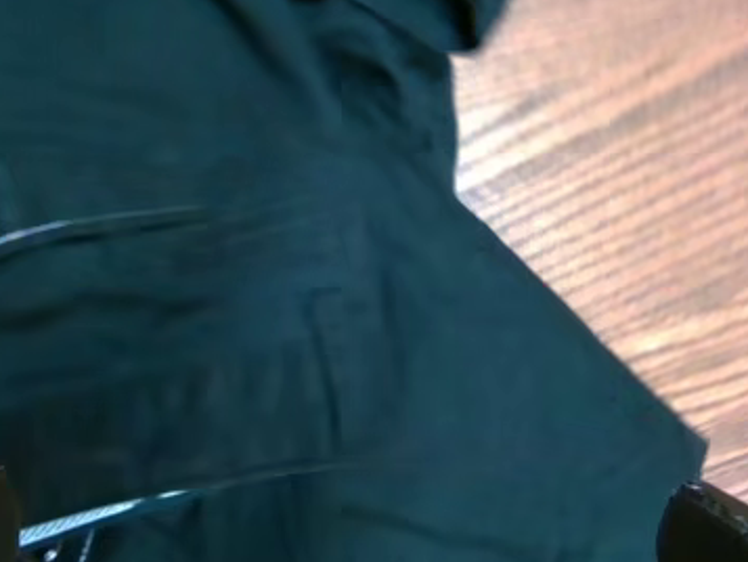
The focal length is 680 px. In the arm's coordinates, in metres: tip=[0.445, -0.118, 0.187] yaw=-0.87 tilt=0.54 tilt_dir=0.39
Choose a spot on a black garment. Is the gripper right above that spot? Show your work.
Black garment: pixel (212, 307)
Spot straight below the gripper: (255, 370)
Gap right in the picture ≈ -0.018 m
Gap up in the picture ≈ 0.027 m
Picture right, in the arm's axes = (cos(yaw), sin(yaw)) = (cos(-0.87), sin(-0.87)) = (0.645, -0.764)
Picture up, in the arm's axes = (-sin(yaw), cos(yaw)) = (0.764, 0.645)
Move = gap right × picture right + gap up × picture up = -0.018 × (0.645, -0.764) + 0.027 × (0.764, 0.645) = (0.009, 0.031) m
Target = tip + move = (0.445, -0.118) + (0.009, 0.031) = (0.454, -0.087) m
Distance to move = √(0.009² + 0.031²) = 0.032 m
Lined up (within 0.02 m)? 0.032 ≥ 0.02, so no
